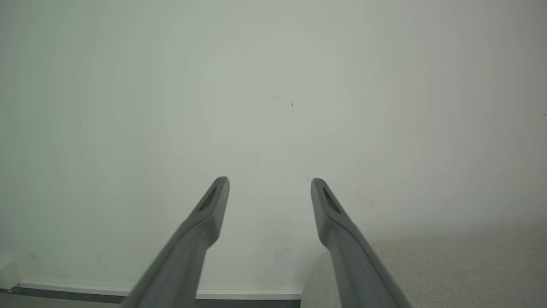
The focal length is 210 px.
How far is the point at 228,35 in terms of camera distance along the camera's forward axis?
411 millimetres

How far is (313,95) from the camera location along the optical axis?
43.6 cm

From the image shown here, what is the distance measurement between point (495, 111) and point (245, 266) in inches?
27.33

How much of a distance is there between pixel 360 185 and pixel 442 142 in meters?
0.19

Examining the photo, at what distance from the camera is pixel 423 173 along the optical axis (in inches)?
18.48

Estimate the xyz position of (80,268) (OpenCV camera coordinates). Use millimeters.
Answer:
(-616, 316, 640)

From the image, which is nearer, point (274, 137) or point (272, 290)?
point (274, 137)

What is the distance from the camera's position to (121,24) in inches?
16.45

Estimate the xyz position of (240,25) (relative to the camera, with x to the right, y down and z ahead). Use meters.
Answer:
(-0.063, -0.281, 0.404)

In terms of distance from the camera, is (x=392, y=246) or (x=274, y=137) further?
(x=274, y=137)

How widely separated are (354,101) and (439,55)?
7.06 inches

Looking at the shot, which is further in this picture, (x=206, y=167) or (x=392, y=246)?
(x=206, y=167)

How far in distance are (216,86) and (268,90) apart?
11.1 cm

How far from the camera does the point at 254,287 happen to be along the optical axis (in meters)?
0.61

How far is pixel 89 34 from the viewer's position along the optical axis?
1.405 ft

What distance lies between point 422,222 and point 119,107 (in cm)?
77.2

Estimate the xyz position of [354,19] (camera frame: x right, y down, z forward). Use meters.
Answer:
(0.153, -0.283, 0.387)

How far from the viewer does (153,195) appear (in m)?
0.54

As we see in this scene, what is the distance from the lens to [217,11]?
39.8cm

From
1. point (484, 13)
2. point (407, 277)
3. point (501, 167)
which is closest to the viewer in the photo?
point (407, 277)

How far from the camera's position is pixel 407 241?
1.232 feet

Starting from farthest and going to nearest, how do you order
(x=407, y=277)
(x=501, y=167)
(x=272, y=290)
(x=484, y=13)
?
(x=272, y=290) → (x=501, y=167) → (x=484, y=13) → (x=407, y=277)

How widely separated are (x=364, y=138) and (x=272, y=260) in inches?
15.61
